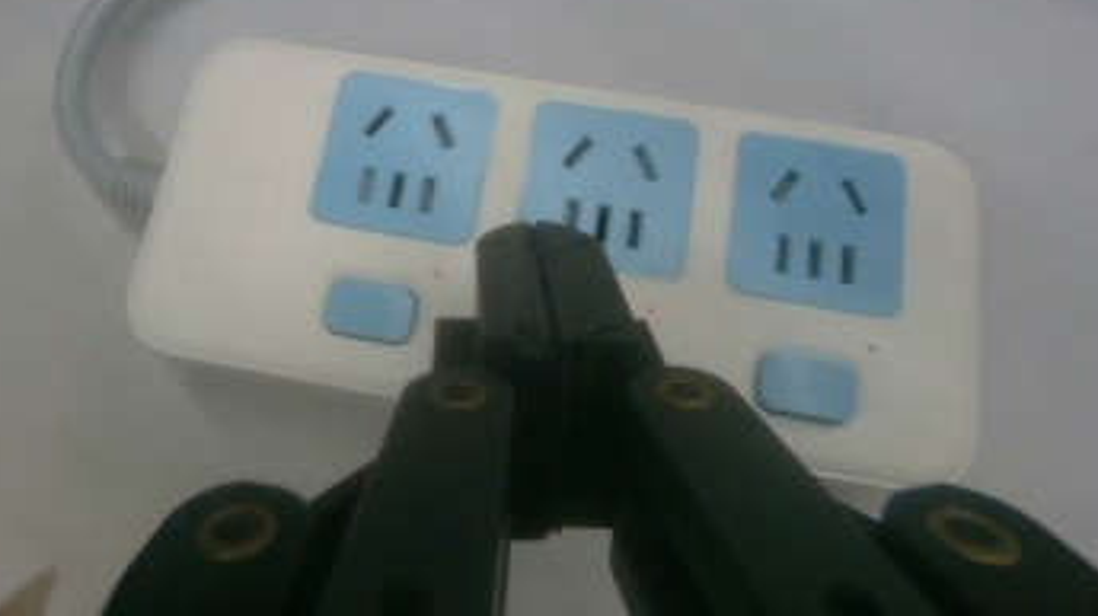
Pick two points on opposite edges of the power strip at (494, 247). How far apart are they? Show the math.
Actual size: about 16.4 cm
Endpoints: (159, 194), (975, 325)
Size in the image = sqrt((975 - 159)^2 + (325 - 194)^2) = 826 px
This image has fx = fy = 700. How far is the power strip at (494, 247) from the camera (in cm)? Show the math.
Distance from the camera = focal length * actual size / size in the image = 700 * 16.4 / 826 = 13.9 cm
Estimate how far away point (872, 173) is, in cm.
14.0
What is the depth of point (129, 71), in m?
0.184
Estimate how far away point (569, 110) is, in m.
0.145
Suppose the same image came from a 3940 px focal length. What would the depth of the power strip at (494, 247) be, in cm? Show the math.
Distance from the camera = focal length * actual size / size in the image = 3940 * 16.4 / 826 = 78.2 cm
